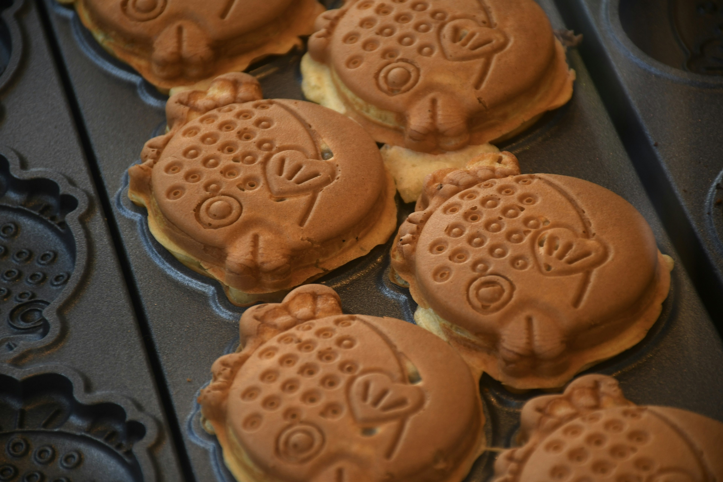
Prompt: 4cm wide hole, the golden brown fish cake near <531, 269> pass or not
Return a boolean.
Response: false

